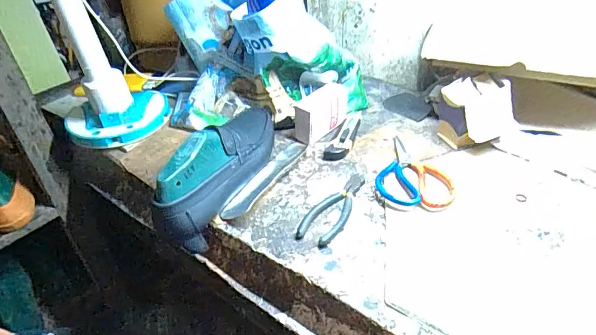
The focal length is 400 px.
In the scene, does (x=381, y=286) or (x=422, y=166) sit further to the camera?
(x=422, y=166)

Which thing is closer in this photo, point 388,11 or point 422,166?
point 422,166

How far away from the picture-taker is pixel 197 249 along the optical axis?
520 millimetres

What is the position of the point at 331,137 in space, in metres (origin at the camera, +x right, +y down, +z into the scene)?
(0.057, -0.052, 0.692)

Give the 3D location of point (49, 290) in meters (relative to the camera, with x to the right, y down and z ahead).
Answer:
(-0.546, 0.270, 0.883)

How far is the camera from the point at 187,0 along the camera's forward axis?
0.72 metres

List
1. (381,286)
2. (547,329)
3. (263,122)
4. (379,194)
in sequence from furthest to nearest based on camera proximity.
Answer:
(263,122) > (379,194) > (381,286) > (547,329)

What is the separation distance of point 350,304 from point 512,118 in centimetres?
40.1

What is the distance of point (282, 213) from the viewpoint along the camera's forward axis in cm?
54.5

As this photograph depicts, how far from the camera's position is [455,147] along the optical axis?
64.2cm

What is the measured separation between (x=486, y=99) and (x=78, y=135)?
26.13 inches

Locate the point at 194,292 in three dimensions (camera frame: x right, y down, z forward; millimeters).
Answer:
(-249, 299, 964)

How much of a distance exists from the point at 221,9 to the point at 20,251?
0.66 metres

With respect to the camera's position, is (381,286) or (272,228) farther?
(272,228)

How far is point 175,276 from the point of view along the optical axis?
3.110ft

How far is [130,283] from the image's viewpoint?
36.54 inches

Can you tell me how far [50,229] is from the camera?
0.84 m

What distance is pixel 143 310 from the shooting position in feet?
3.10

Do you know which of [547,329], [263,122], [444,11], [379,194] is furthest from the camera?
[444,11]

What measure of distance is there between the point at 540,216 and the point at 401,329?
240 mm

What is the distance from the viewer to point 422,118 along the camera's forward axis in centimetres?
73.4

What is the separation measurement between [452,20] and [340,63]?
1.137ft

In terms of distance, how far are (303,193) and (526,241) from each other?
28.4 centimetres
